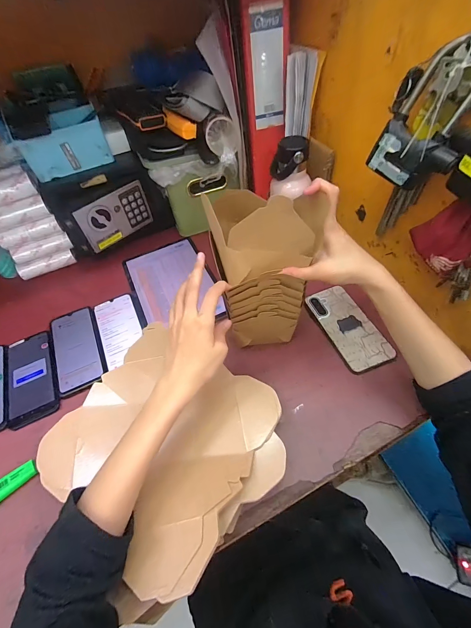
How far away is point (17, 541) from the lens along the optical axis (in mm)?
349

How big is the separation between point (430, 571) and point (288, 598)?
0.69m

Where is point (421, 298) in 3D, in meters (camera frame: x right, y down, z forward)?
(0.287, -0.024, 0.438)

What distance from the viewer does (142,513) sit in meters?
0.30

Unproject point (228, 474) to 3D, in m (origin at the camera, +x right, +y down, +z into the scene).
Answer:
(-0.008, 0.185, 0.324)

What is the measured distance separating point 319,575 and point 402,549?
655mm

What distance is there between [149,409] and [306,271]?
23.5 centimetres

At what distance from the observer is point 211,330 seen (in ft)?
1.05

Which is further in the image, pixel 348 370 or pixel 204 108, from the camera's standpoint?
pixel 204 108

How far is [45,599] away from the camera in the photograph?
22.6 centimetres

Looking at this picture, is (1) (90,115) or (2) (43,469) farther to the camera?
(1) (90,115)

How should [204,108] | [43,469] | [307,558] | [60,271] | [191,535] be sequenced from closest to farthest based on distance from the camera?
[191,535] → [43,469] → [307,558] → [204,108] → [60,271]

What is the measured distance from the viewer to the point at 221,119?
1.592ft

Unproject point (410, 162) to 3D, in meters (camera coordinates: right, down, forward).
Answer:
(0.195, -0.168, 0.317)

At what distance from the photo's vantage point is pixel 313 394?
420 millimetres

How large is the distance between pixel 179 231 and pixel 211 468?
522mm

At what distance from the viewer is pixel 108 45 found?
57.0 centimetres

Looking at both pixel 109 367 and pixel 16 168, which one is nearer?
pixel 109 367

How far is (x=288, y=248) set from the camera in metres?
0.33

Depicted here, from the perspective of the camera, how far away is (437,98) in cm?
28.7

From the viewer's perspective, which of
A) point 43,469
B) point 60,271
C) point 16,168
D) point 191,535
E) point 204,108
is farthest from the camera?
point 60,271

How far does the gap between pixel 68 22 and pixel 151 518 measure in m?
0.81

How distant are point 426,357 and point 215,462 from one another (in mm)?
279
